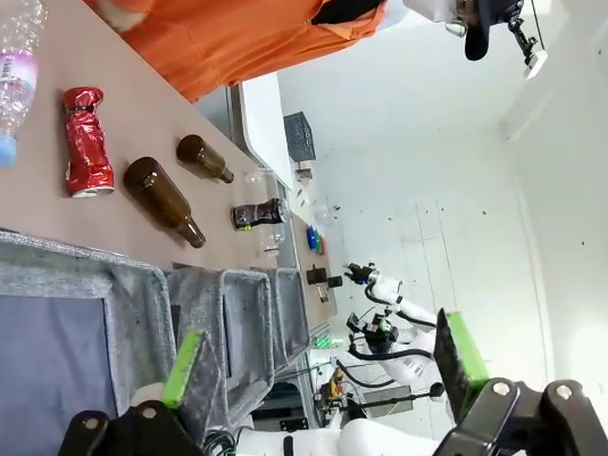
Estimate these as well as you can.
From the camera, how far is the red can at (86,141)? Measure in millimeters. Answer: 406 mm
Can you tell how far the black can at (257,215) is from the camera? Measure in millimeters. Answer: 925 mm
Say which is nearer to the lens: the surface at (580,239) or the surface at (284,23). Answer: the surface at (284,23)
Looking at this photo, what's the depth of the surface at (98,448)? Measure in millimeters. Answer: 80 mm
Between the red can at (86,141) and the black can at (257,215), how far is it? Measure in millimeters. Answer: 541 mm
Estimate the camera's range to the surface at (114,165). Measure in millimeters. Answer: 509 mm
